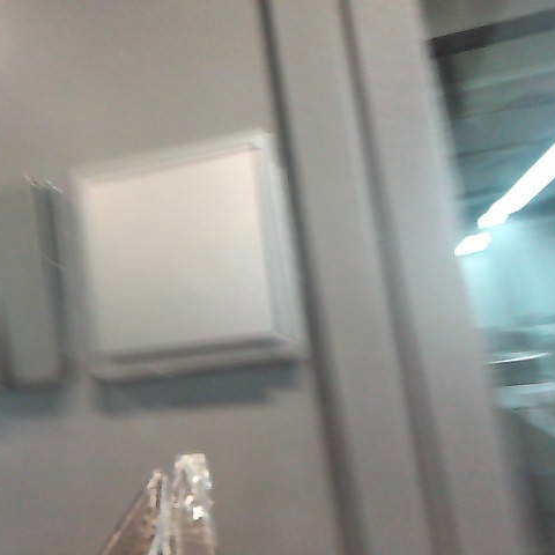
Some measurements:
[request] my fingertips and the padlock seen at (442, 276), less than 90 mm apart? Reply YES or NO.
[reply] not found
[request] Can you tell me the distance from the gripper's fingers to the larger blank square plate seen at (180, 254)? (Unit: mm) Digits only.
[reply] 127
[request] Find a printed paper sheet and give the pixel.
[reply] printed paper sheet not found
